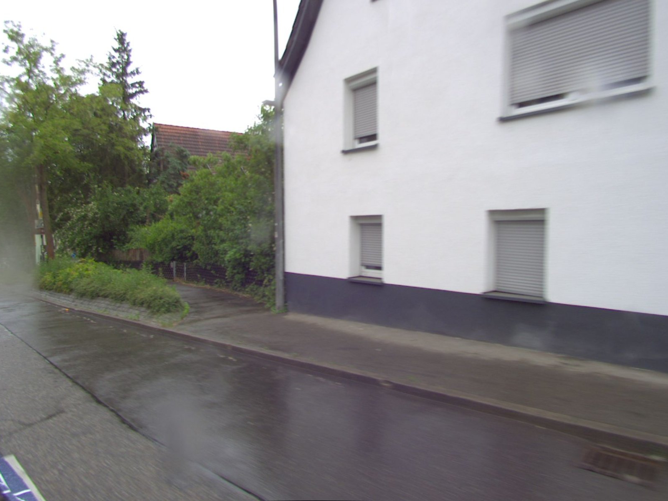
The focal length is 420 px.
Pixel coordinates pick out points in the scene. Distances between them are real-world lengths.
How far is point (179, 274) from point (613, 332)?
1496 cm

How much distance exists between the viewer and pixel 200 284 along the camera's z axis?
14.5 metres

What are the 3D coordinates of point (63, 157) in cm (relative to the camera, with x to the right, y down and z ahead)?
(-1552, -521, 2332)

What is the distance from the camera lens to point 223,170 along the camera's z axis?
13.9m

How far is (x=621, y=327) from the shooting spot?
4533 mm

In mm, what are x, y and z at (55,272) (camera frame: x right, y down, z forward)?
(-10120, 792, 14766)

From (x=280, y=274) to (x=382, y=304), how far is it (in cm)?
340

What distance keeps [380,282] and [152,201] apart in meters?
18.9

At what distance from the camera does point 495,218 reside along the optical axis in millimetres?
5622

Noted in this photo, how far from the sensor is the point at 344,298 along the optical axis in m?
7.41

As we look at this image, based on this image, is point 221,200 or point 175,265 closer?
point 221,200

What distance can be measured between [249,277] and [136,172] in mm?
19504

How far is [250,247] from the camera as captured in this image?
1030 cm

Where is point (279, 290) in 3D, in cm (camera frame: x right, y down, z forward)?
(-112, 81, 854)

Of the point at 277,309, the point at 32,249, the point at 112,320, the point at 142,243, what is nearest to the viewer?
the point at 277,309

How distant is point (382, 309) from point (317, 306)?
160 centimetres

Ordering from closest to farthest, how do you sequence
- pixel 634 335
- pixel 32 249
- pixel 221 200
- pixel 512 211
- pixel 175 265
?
pixel 634 335 < pixel 512 211 < pixel 221 200 < pixel 175 265 < pixel 32 249

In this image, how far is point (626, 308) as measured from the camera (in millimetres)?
4524

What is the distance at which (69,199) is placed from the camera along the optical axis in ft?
88.5

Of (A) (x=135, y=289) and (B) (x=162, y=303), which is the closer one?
(B) (x=162, y=303)

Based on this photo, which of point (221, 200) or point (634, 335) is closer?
point (634, 335)

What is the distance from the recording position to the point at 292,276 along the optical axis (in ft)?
27.7

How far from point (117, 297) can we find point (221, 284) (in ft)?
10.8
